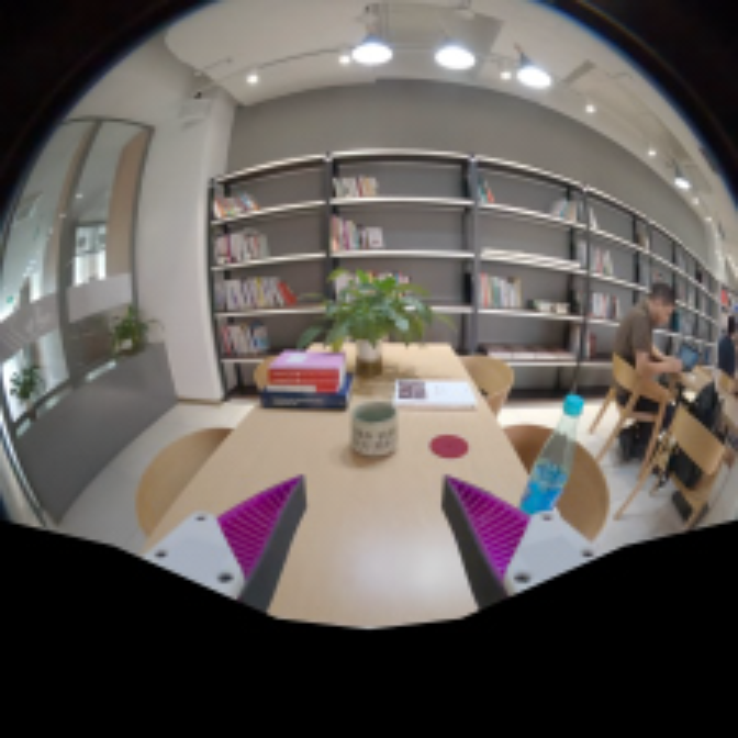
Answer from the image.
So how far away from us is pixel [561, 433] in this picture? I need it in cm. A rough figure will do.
About 32 centimetres

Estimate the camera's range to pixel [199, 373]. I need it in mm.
About 2328 millimetres

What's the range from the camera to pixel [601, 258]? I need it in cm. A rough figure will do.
About 184 centimetres

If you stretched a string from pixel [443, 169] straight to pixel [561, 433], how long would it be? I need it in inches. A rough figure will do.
About 94 inches

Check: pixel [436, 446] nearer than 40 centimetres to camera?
No

